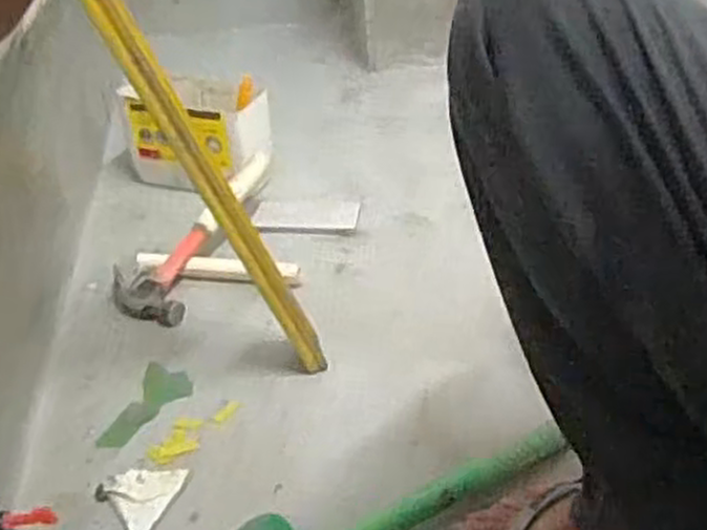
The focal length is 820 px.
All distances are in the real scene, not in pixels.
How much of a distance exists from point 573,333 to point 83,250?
791 millimetres

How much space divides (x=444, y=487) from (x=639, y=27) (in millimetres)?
440

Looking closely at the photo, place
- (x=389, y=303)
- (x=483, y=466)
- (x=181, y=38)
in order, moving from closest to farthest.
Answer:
(x=483, y=466) → (x=389, y=303) → (x=181, y=38)

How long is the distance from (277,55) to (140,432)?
1.398 meters

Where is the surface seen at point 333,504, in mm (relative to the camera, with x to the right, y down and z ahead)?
(-19, 226, 767)

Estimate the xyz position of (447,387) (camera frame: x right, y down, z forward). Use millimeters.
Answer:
(103, 134, 882)

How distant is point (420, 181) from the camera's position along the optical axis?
1260mm

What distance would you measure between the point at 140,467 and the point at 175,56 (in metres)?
1.374

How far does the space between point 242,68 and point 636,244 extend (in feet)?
5.640

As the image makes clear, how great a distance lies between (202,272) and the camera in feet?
3.536

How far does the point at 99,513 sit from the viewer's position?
2.521ft

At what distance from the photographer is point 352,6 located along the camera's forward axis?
6.874 feet

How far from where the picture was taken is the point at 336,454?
2.655 ft

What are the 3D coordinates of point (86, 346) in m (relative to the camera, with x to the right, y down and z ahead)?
(-0.313, 0.097, 0.981)

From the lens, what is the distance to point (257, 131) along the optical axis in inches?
47.36

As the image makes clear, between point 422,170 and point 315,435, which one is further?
point 422,170

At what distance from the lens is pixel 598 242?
18.54 inches

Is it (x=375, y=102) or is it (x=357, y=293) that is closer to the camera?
(x=357, y=293)

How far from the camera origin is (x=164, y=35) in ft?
6.390

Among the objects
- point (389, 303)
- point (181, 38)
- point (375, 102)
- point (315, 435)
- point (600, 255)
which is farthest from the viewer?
point (181, 38)

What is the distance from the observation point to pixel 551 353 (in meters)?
0.558

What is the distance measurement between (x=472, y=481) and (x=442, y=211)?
0.532 meters

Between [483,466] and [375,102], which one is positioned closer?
[483,466]
